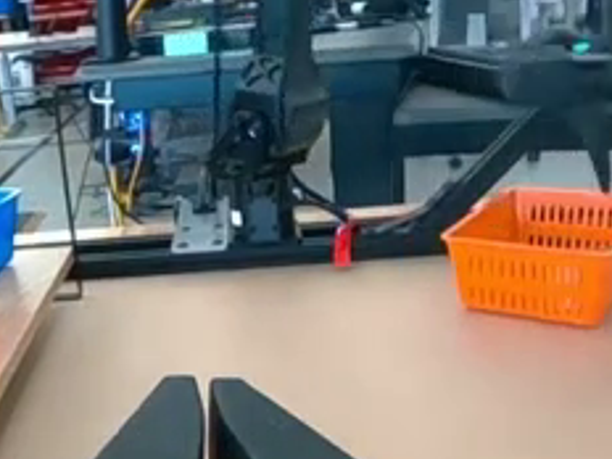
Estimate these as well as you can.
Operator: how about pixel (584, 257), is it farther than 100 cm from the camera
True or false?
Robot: false
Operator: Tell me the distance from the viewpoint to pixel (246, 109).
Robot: about 72.6 cm
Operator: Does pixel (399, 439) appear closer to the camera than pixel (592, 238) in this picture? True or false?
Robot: true
